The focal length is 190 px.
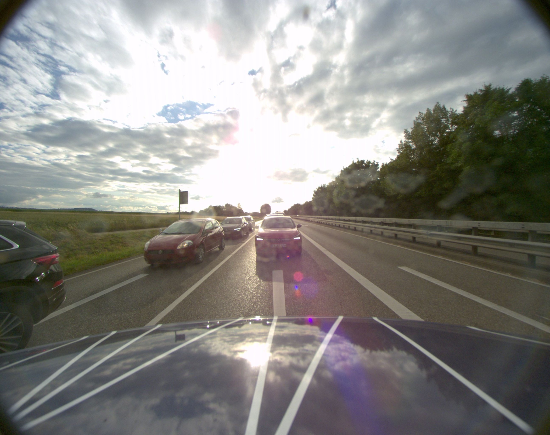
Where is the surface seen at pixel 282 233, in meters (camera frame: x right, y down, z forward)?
(0.26, 0.53, 7.18)

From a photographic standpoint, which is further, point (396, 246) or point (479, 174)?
point (479, 174)

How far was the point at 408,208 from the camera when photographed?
27519 millimetres

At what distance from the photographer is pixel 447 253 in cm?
715

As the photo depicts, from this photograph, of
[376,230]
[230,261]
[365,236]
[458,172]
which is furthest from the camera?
[458,172]

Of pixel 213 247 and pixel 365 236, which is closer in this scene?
pixel 213 247

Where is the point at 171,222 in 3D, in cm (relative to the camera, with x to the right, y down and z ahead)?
(-1495, 39, 2750)

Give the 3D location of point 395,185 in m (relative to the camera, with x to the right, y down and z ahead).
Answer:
(15.18, -4.28, 24.58)

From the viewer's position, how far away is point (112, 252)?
10643 mm

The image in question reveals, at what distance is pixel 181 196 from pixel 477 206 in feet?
84.6

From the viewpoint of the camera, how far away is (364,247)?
29.8ft

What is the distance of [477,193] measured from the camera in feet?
55.4

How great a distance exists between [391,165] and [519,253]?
2430 cm

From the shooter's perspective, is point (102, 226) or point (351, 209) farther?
point (351, 209)

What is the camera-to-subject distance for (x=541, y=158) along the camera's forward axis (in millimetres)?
12222

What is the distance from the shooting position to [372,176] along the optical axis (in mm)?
40881

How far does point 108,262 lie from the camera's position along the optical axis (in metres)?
7.54

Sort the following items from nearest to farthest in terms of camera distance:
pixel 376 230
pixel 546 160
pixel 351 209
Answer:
pixel 376 230 → pixel 546 160 → pixel 351 209

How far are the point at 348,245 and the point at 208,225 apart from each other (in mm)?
6768

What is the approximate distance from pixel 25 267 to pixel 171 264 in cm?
336

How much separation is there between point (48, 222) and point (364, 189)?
4406cm

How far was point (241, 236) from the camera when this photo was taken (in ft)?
41.8

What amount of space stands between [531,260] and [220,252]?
916 centimetres
